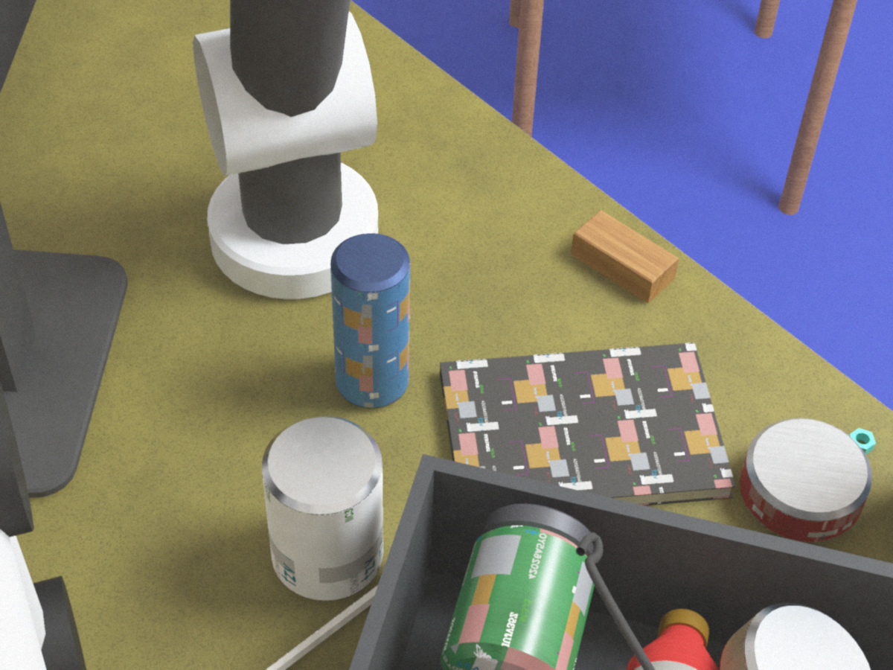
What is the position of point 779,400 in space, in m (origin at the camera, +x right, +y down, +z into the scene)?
(0.243, 0.047, 1.144)

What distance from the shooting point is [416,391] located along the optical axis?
1.141 m

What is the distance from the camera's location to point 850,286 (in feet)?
6.880

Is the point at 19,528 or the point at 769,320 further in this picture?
the point at 769,320

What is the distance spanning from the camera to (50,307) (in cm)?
117.0

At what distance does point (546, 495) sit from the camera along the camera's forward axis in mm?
941

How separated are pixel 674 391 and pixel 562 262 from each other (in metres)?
0.156

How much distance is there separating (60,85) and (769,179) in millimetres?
1182

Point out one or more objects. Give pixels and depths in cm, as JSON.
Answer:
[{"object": "jar", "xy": [522, 594], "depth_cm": 86.7}]

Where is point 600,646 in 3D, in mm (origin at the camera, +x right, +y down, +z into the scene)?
(99, 200, 1008)

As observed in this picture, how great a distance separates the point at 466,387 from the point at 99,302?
0.936ft

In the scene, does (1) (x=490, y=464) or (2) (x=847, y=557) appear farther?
(1) (x=490, y=464)

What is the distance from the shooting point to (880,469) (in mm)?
1107

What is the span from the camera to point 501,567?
880 millimetres

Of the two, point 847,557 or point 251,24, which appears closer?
point 847,557

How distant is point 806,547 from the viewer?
922mm

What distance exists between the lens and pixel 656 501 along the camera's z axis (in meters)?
1.082

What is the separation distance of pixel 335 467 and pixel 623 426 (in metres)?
0.242
